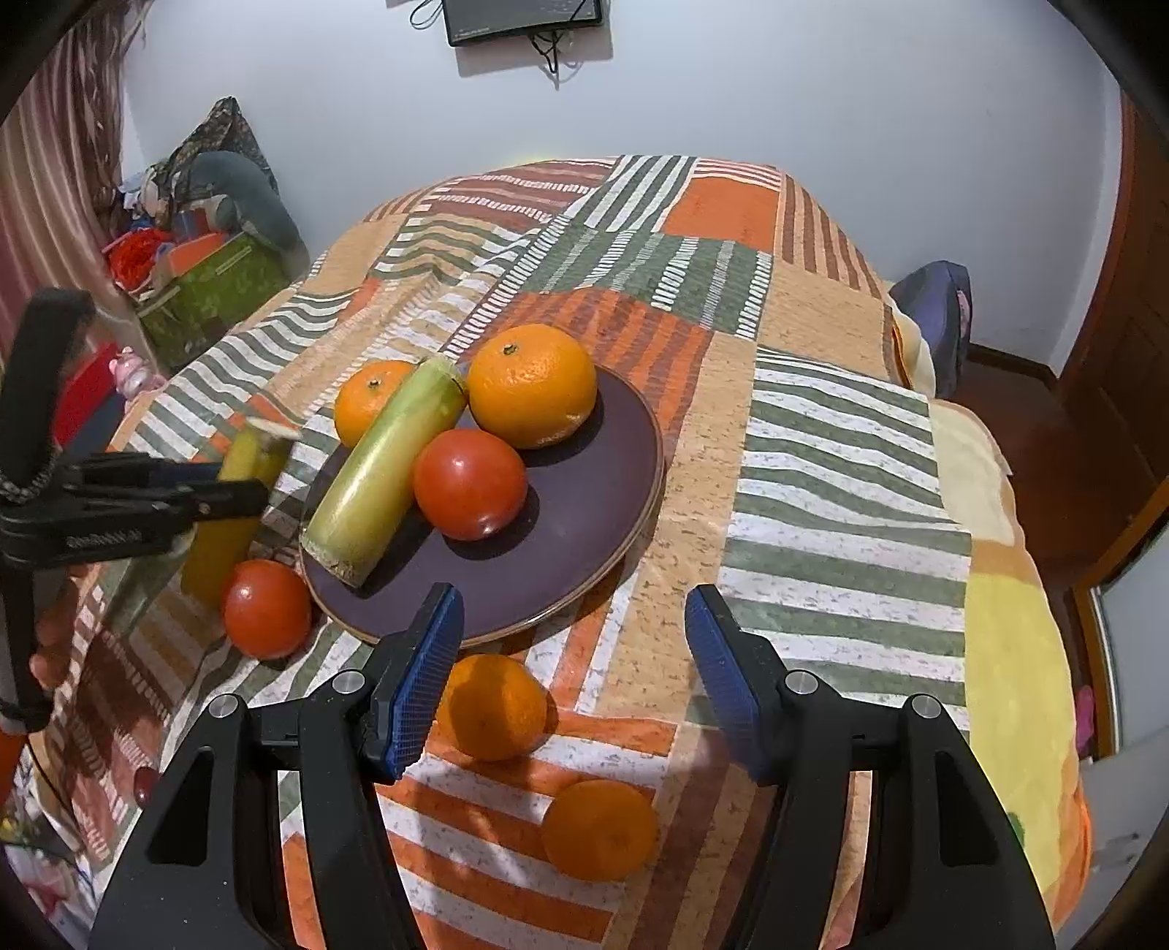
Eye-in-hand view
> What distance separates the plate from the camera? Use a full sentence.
From the viewpoint of this photo, the plate is 8.1 in away.
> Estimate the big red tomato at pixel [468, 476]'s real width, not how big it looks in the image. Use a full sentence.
The width of the big red tomato at pixel [468, 476] is 1.9 in.
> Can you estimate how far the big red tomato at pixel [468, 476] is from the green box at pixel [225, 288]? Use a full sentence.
From the green box at pixel [225, 288] to the big red tomato at pixel [468, 476] it is 58.6 in.
